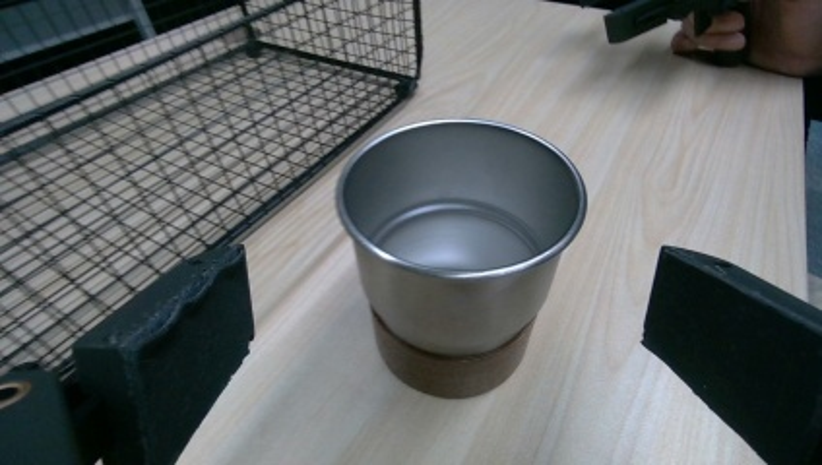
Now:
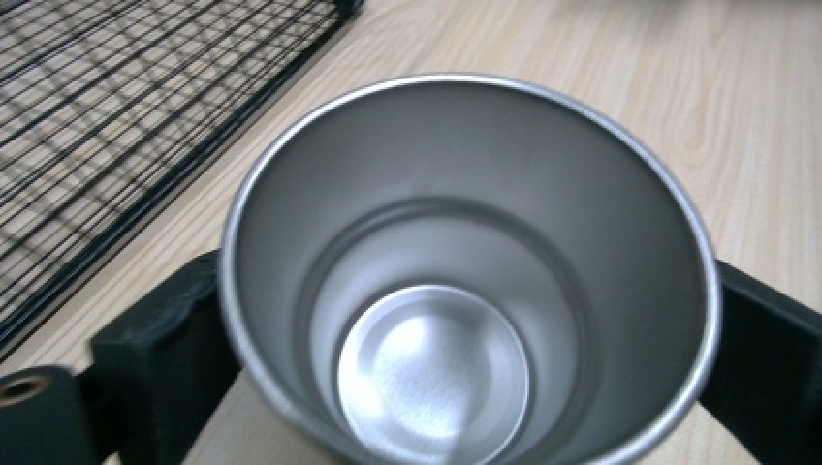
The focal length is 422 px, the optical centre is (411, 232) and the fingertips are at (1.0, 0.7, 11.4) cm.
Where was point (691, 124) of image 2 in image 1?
[667, 174]
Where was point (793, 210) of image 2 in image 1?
[745, 236]
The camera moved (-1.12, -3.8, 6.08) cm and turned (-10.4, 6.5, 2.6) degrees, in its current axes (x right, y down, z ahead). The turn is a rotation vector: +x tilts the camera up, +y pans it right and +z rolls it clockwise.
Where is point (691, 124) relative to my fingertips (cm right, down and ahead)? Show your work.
In image 1: (667, 174)
Lens distortion: small
Corrected for the turn = (667, 174) rotated by (10.4, -6.5, -2.6) degrees = (610, 89)
Parallax in x = 610 - 691 = -81 px
Pixels from centre = 610 - 411 = 199 px
Depth = (focal length * move right - pixels from centre * move ahead) / parallax = (422 * (-1.12) - 199 * 6.08) / (-81) = (-472.64 - 1209.92) / (-81) = -1682.56 / (-81) = 20.8 cm
Right of the camera: about 14.0 cm
Down from the camera: about -5.4 cm
From the fingertips = (right, down, depth) - fingertips = (14.0, -5.4, 20.8) - (1.0, 0.7, 11.4) = (13.0, -6.1, 9.4) cm
Would closing now pinch that exact spot? no
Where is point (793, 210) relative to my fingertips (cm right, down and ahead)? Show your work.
In image 1: (745, 236)
Lens distortion: small
Corrected for the turn = (745, 236) rotated by (10.4, -6.5, -2.6) degrees = (676, 148)
Parallax in x = 676 - 793 = -117 px
Pixels from centre = 676 - 411 = 265 px
Depth = (focal length * move right - pixels from centre * move ahead) / parallax = (422 * (-1.12) - 265 * 6.08) / (-117) = (-472.64 - 1611.2) / (-117) = -2083.84 / (-117) = 17.8 cm
Right of the camera: about 16.3 cm
Down from the camera: about -1.0 cm
From the fingertips = (right, down, depth) - fingertips = (16.3, -1.0, 17.8) - (1.0, 0.7, 11.4) = (15.3, -1.7, 6.4) cm
Would closing now pinch that exact spot? no
